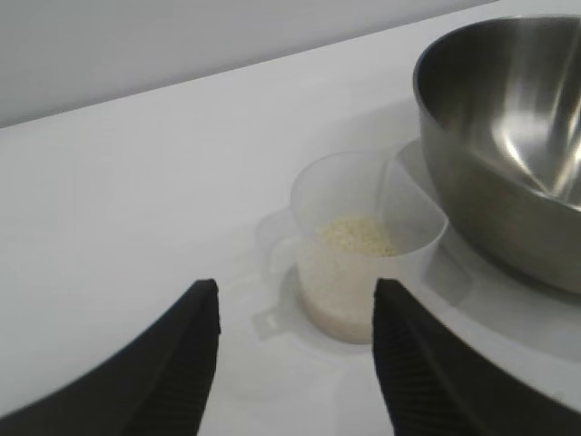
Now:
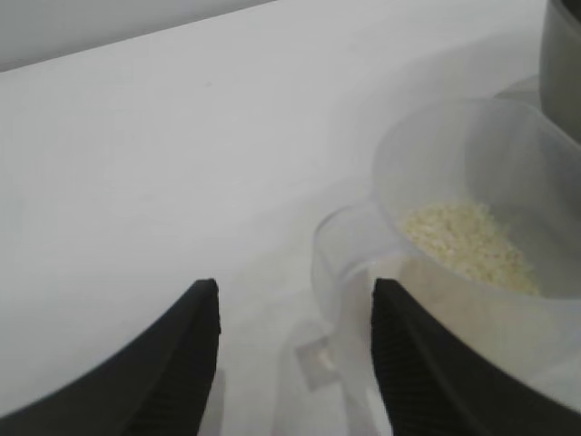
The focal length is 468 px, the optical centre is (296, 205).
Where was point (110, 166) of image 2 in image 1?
[119, 194]
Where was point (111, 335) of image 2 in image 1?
[123, 312]
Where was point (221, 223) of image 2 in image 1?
[204, 236]
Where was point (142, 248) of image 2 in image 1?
[145, 253]
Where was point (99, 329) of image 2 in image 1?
[115, 308]
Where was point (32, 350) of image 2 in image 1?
[67, 322]
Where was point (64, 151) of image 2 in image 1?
[84, 183]
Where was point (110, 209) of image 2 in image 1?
[120, 226]
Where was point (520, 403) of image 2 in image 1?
on the gripper
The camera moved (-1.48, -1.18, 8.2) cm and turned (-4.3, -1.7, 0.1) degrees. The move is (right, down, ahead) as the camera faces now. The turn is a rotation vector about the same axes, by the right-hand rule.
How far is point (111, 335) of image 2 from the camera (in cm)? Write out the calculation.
Match in image 1: (123, 312)
Lens distortion: small
With the camera's turn undone = (123, 312) rotated by (4.3, 1.7, -0.1) degrees = (141, 275)
Disparity in y = 275 − 335 = -60 px
Pixels from centre = 275 − 205 = 70 px
Depth = (focal length × move down − pixels from centre × move ahead) ÷ disparity = (468 × (-1.18) − 70 × 8.2) ÷ (-60) = (-552.24 − 574) ÷ (-60) = -1126.24 ÷ (-60) = 18.8 cm
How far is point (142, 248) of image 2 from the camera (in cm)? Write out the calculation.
Match in image 1: (145, 253)
Lens distortion: small
With the camera's turn undone = (145, 253) rotated by (4.3, 1.7, -0.1) degrees = (161, 218)
Disparity in y = 218 − 248 = -30 px
Pixels from centre = 218 − 205 = 13 px
Depth = (focal length × move down − pixels from centre × move ahead) ÷ disparity = (468 × (-1.18) − 13 × 8.2) ÷ (-30) = (-552.24 − 106.6) ÷ (-30) = -658.84 ÷ (-30) = 22.0 cm
